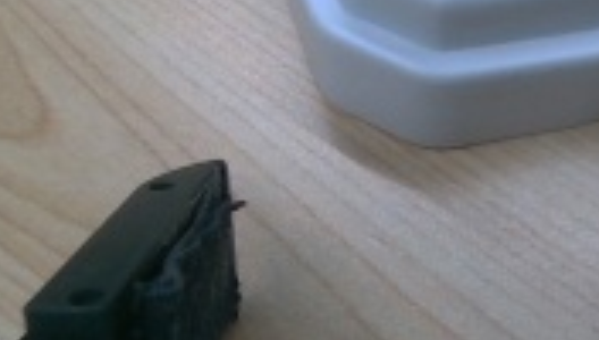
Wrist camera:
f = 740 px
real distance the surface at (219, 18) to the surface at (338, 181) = 1.6in
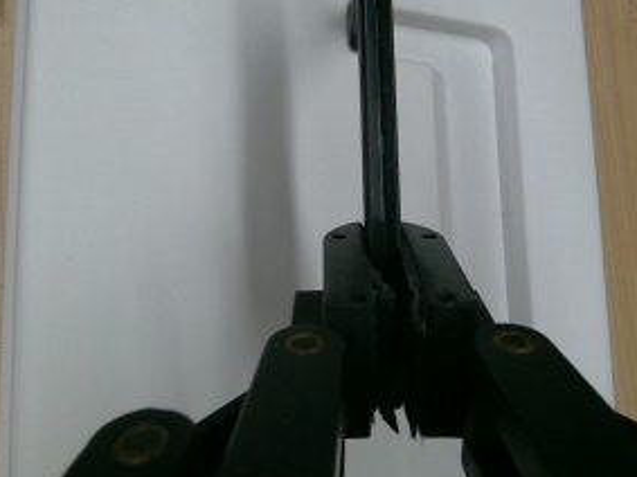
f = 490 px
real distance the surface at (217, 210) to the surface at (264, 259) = 1.5in
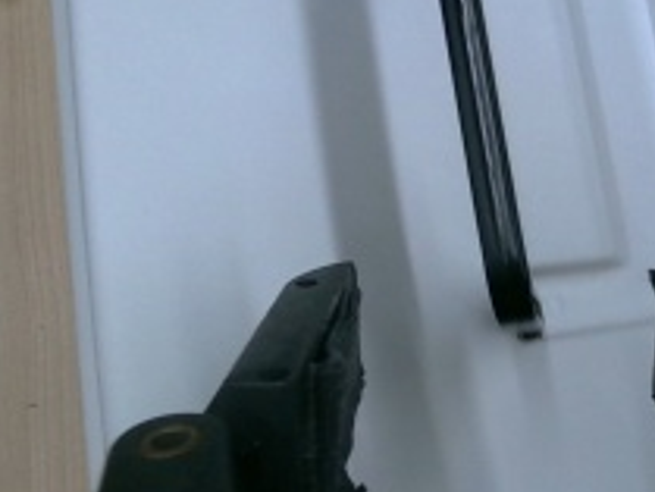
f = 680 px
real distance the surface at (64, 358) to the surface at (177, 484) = 9.0in
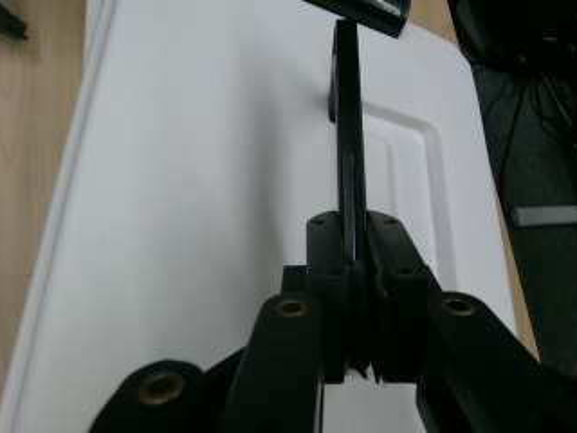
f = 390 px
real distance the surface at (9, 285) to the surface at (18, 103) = 5.2in
